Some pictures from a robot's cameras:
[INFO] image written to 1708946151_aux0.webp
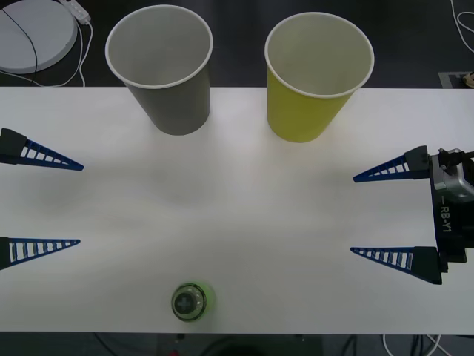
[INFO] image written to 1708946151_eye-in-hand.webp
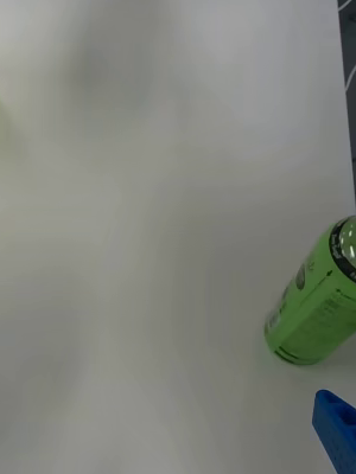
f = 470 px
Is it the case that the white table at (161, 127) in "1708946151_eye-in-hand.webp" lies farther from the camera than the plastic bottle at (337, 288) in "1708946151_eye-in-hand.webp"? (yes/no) yes
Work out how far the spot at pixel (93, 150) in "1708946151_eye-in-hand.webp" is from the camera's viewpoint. Its depth is about 55.0 cm.
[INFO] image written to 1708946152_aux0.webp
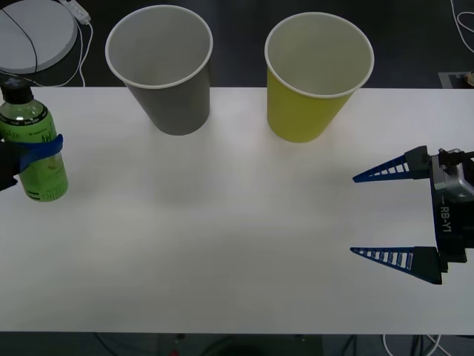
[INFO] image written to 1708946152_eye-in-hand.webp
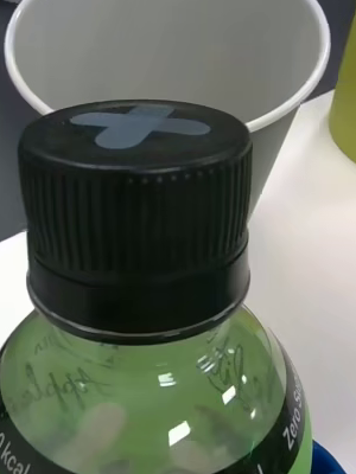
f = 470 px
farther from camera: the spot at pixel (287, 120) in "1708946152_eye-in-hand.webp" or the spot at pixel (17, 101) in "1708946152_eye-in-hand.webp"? It's the spot at pixel (17, 101) in "1708946152_eye-in-hand.webp".
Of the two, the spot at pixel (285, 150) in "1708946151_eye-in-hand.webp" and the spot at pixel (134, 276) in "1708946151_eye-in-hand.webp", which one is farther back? The spot at pixel (285, 150) in "1708946151_eye-in-hand.webp" lies farther out.
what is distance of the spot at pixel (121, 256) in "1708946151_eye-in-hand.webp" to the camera Close to 47.8 cm.
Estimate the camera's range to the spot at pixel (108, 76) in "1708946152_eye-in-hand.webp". It's about 42.2 cm away.
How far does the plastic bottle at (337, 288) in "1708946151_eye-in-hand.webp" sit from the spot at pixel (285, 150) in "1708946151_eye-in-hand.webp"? I get 30.3 cm.
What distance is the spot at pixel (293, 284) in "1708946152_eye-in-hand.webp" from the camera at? I'd say 47.0 cm.
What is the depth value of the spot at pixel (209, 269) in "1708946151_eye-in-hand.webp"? Approximately 47.8 cm.
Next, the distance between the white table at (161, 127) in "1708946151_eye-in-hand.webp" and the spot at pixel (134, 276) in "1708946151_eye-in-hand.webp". They're about 20.7 cm apart.
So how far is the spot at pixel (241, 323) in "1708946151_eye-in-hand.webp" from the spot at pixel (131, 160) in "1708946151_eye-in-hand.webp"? I get 23.0 cm.
